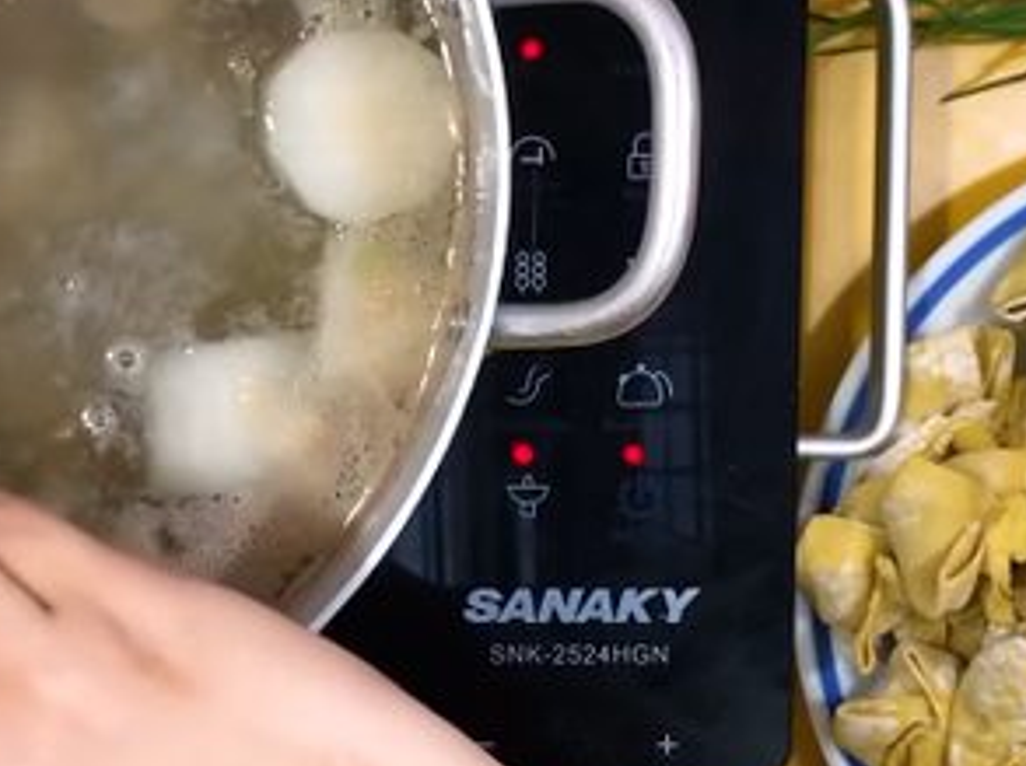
Question: Determine whether the white radish chunk at x=362, y=124 is positioned farther from the camera than the surface at x=985, y=407.
Answer: Nope

Question: Tell me how far into the scene the surface at x=989, y=463 sits, measured from the camera.
Answer: 76 cm, roughly.

Question: Check: the surface at x=5, y=229 nearer than 50 cm to camera?
Answer: Nope

Question: From where this photo was taken, how far away is the surface at x=513, y=557?
Answer: Looks like 73 cm.

Question: How much distance lies between the white radish chunk at x=362, y=124 and the surface at x=985, y=407, point to point?
Answer: About 22 cm.

Question: Now find how far the surface at x=989, y=463 is from the surface at x=5, y=229.
Answer: It's about 26 cm.

